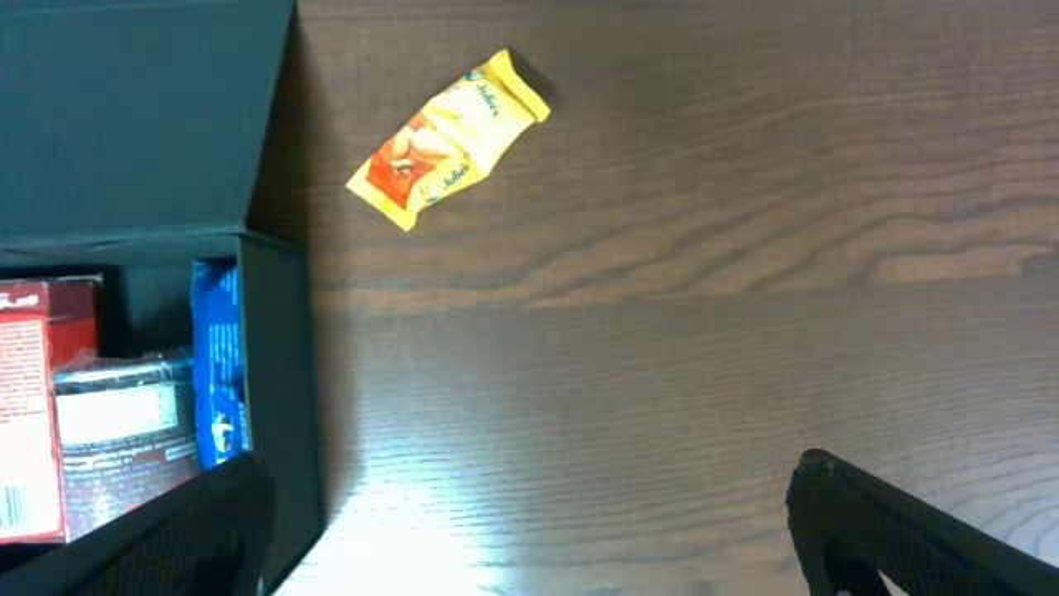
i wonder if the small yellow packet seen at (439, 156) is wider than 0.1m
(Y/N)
N
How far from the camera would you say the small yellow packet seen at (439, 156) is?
approx. 32.0cm
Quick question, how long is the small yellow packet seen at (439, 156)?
approx. 11.6cm
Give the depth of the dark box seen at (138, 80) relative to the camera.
approx. 31.3cm
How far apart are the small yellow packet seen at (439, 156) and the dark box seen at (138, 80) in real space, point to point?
approx. 18.2cm
